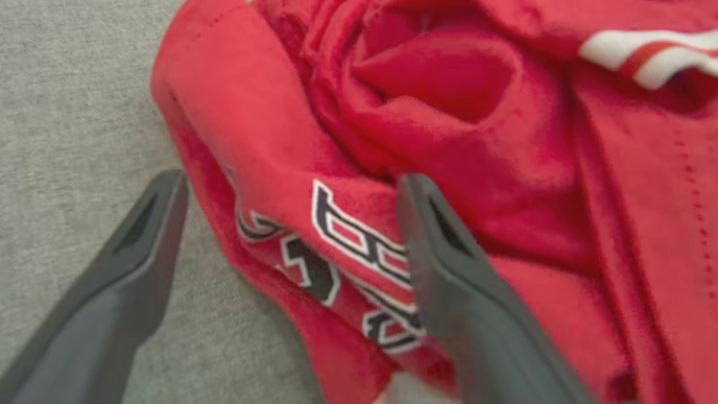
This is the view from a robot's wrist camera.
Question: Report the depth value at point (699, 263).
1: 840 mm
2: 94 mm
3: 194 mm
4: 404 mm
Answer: 2

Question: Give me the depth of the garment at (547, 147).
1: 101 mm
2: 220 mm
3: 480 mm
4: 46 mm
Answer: 1

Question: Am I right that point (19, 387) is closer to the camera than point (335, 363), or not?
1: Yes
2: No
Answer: 1

